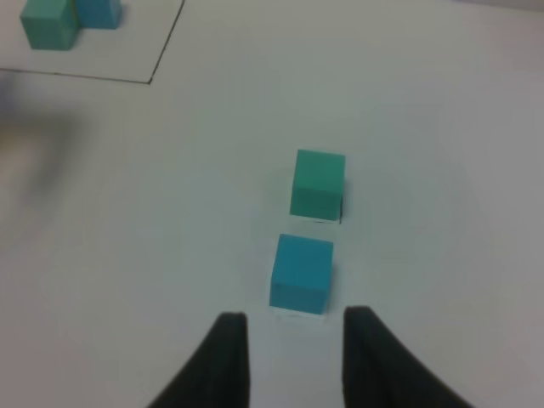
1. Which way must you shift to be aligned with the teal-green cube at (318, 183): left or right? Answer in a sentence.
The teal-green cube at (318, 183) lies to the gripper's right.
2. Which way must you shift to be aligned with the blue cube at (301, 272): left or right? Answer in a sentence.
The blue cube at (301, 272) lies to the gripper's right.
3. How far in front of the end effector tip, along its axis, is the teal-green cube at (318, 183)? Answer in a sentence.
The approach depth from the fingertips to the teal-green cube at (318, 183) is about 28.8 cm.
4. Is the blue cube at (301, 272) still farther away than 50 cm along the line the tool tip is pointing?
nope
